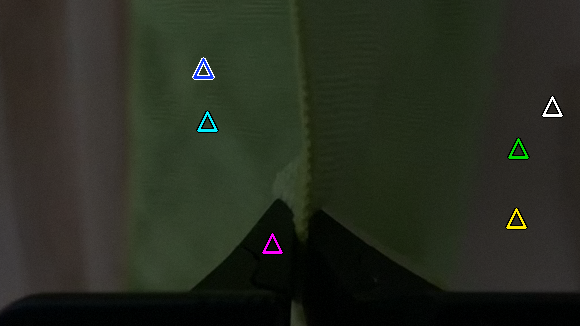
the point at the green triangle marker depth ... 6in
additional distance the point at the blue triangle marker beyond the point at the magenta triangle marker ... 4in
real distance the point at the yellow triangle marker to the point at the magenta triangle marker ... 5in
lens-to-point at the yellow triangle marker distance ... 7in
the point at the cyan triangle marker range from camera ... 7in
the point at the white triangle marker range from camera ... 6in
